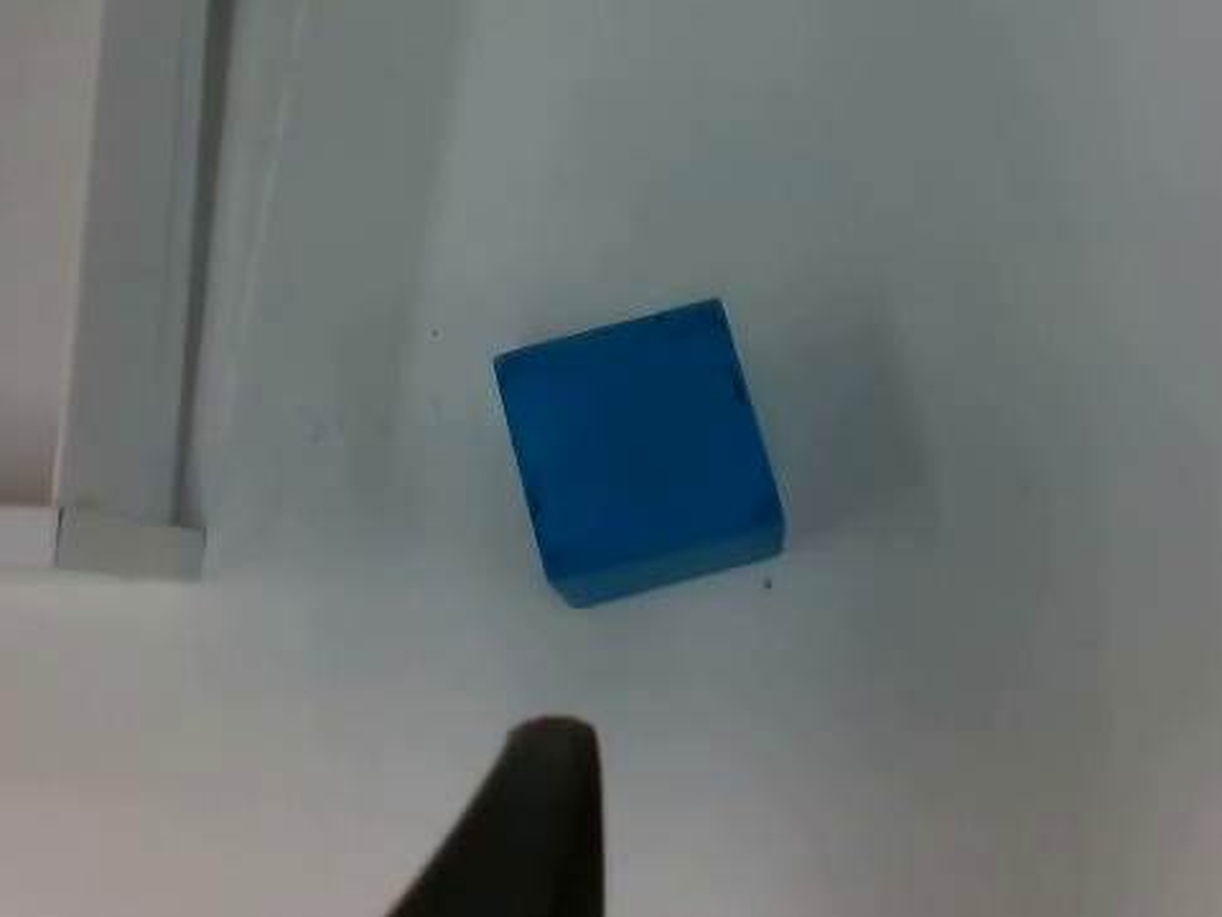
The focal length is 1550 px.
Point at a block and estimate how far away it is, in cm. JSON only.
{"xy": [632, 447], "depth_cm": 30.8}
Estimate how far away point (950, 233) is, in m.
0.367
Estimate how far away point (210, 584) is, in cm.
35.6
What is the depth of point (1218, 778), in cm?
33.1
